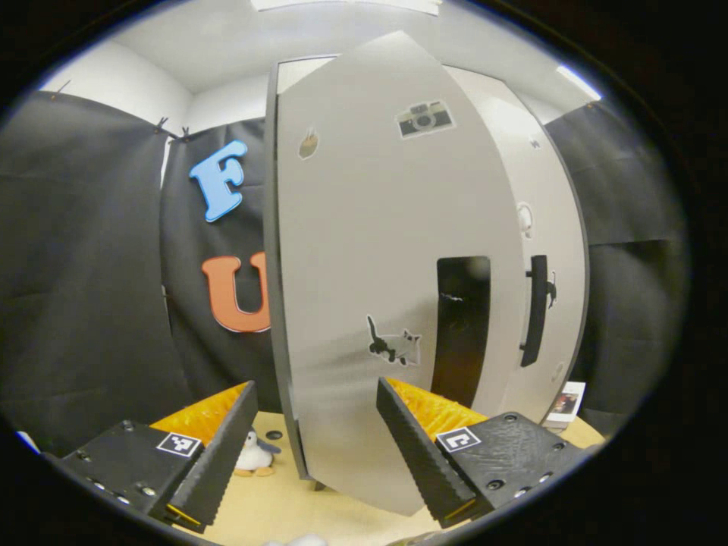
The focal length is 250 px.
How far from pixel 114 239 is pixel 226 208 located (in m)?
0.424

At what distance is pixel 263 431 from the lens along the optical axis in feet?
1.951

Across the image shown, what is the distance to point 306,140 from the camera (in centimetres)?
24.4

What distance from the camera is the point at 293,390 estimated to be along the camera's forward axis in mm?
268

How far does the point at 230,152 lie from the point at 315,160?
2.454 ft

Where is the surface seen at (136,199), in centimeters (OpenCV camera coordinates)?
(-76.1, -30.7, 52.1)

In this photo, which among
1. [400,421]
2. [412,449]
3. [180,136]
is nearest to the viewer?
[412,449]

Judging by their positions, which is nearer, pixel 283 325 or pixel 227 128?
pixel 283 325

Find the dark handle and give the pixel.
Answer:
[536,312]

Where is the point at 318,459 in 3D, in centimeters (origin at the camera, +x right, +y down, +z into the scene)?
(-5.0, 32.3, 25.9)

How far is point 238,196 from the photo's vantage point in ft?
2.393

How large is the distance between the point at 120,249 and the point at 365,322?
80.3cm

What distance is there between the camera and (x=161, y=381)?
535mm

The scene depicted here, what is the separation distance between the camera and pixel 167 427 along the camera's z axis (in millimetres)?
53

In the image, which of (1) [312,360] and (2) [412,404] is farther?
(1) [312,360]

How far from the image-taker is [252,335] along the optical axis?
74.4 cm

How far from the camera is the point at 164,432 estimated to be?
0.154ft

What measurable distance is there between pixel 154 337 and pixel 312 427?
0.704 metres
